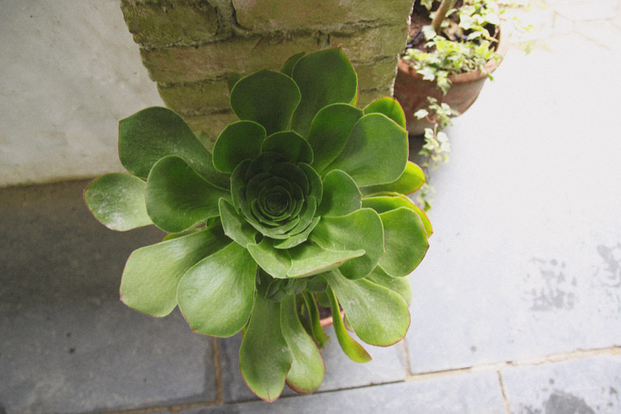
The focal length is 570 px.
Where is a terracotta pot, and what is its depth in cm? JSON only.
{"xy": [425, 88], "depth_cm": 115.9}
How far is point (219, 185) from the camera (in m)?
0.83
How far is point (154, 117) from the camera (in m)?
0.75
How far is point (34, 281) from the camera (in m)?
1.26
